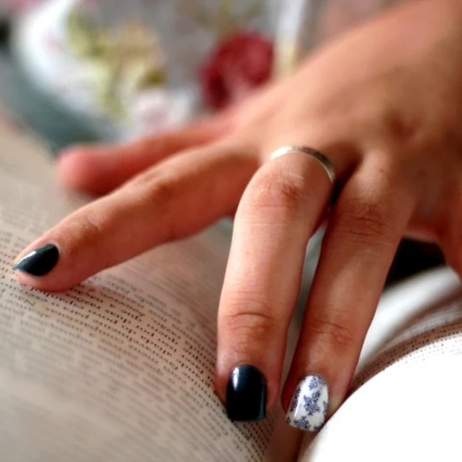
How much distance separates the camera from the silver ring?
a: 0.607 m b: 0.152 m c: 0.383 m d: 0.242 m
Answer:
d
